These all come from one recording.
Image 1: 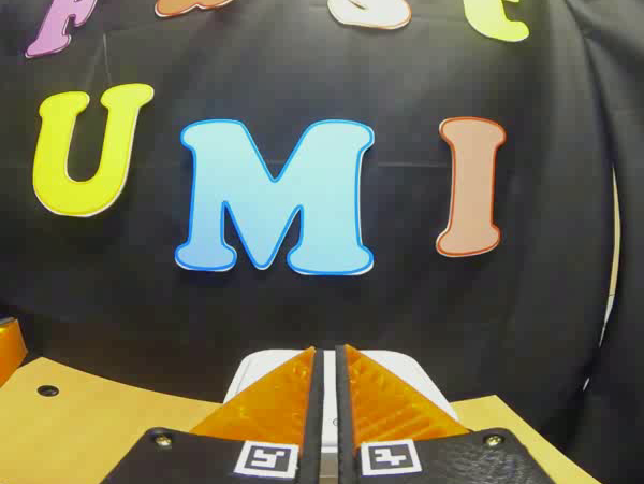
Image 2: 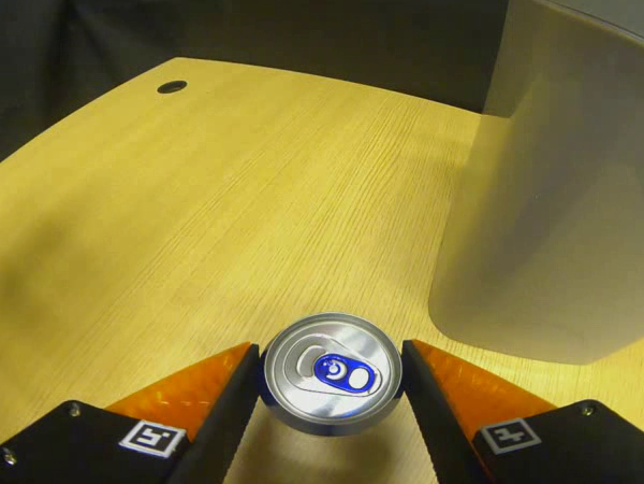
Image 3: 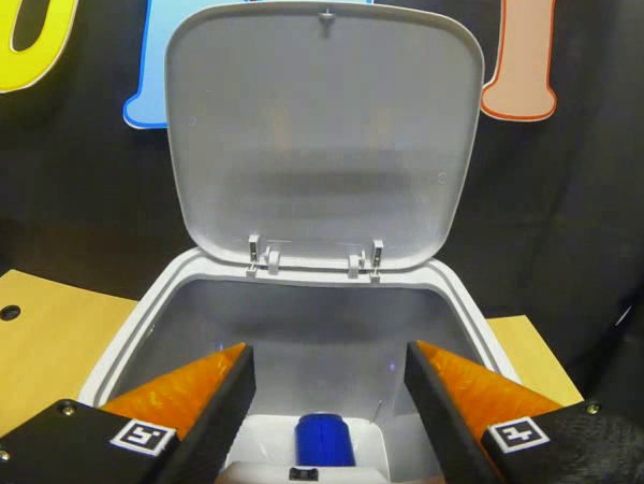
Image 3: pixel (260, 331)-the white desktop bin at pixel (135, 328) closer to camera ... white desktop bin at pixel (135, 328)
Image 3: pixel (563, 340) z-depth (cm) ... 59.9
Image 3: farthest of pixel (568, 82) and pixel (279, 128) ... pixel (568, 82)
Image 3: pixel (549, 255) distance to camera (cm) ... 49.9
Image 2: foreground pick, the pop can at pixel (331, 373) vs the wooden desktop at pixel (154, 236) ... pop can
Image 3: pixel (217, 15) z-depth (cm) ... 13.7
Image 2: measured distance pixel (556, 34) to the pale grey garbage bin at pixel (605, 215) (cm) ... 8.3
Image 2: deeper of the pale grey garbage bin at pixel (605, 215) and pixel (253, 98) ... pixel (253, 98)
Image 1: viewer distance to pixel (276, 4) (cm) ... 54.8
